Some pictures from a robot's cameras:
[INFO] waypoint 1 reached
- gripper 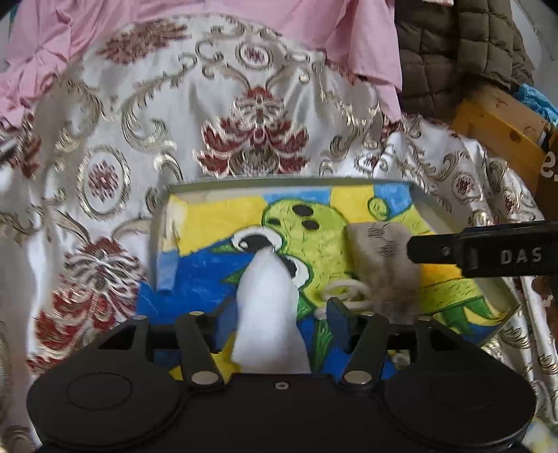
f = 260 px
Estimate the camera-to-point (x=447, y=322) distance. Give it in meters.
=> 0.214
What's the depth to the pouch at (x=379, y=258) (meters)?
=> 0.222
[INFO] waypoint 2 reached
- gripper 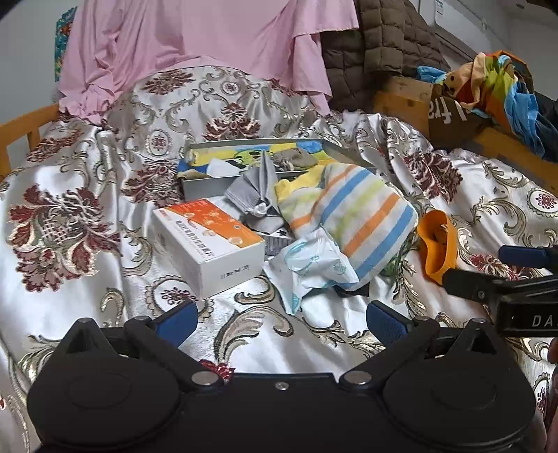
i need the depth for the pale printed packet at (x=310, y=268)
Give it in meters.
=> 0.243
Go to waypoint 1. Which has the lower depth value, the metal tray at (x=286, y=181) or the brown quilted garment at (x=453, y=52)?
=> metal tray
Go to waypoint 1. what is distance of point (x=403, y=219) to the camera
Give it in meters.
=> 0.329
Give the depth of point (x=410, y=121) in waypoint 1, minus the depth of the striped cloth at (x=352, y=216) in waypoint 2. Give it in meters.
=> 0.238
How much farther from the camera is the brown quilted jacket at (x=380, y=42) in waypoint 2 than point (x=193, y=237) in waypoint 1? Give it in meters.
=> 0.372
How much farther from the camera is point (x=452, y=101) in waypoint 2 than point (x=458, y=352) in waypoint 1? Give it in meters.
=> 0.412
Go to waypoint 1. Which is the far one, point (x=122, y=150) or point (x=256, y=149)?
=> point (x=256, y=149)
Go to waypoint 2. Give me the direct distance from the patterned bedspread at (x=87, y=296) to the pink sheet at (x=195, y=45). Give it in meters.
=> 1.047
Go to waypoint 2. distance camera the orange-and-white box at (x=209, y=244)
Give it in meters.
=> 0.241
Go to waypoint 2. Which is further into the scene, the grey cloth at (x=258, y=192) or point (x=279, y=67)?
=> point (x=279, y=67)
